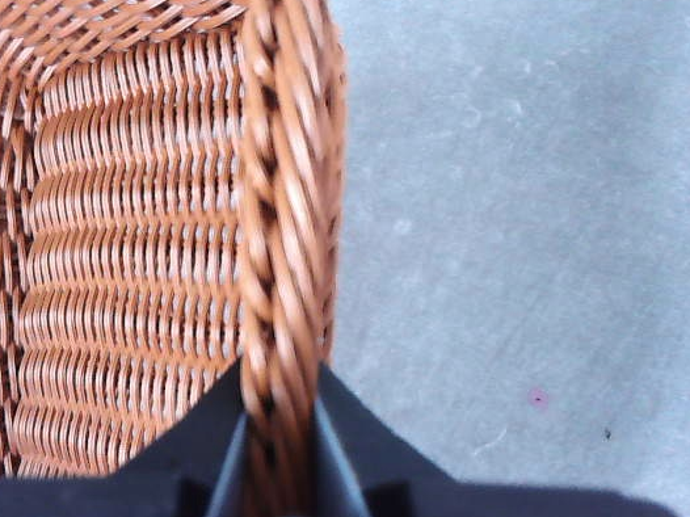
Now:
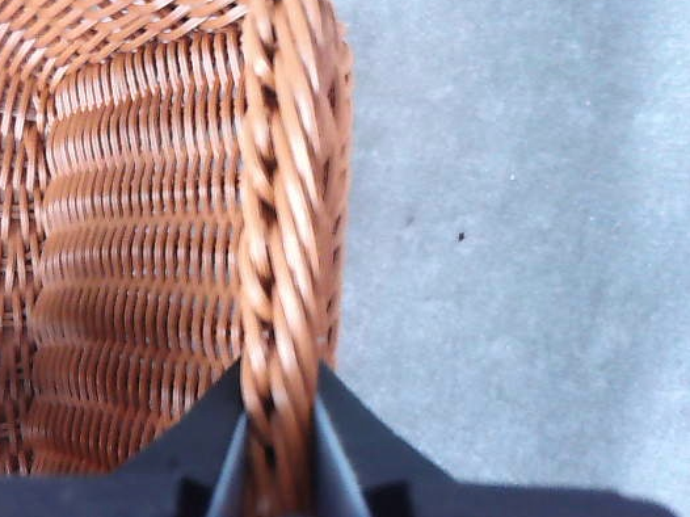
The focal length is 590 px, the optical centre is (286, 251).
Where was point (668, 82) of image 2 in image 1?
[416, 200]
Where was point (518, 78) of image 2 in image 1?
hidden
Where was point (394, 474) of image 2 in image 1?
on the gripper
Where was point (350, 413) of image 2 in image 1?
on the gripper
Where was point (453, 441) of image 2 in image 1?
hidden
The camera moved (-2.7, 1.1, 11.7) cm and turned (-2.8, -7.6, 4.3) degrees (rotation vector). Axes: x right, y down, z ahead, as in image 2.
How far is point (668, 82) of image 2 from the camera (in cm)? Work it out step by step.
Same point in image 1: (416, 200)
Lens distortion: small
With the camera's turn undone = (416, 200) rotated by (2.8, 7.6, -4.3) degrees = (496, 155)
Shift in x = 496 - 668 = -172 px
Pixels from centre = 496 - 286 = 210 px
Depth = (focal length * move right - pixels from centre * move ahead) / shift = (590 * (-2.7) - 210 * 11.7) / (-172) = (-1593 - 2457) / (-172) = -4050 / (-172) = 23.5 cm
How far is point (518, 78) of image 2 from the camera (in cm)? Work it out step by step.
Same point in image 1: hidden, so can't triangulate
Estimated depth: about 26.2 cm
